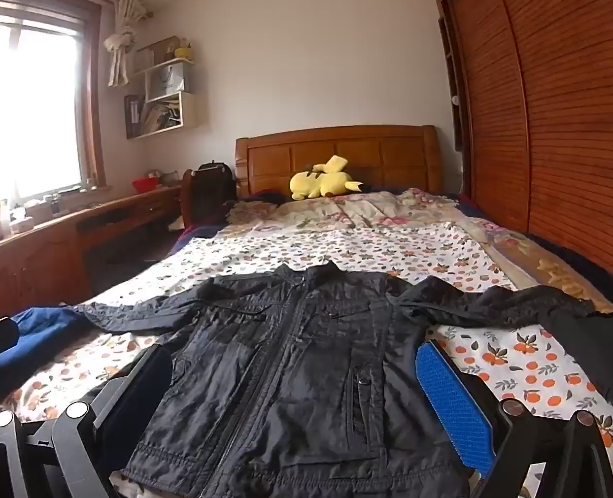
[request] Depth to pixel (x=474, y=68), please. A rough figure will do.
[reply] 50in
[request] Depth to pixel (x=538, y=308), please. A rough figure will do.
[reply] 18in
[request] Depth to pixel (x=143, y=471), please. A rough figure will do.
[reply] 9in
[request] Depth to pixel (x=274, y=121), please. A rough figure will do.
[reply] 84in
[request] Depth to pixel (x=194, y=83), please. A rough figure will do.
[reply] 83in
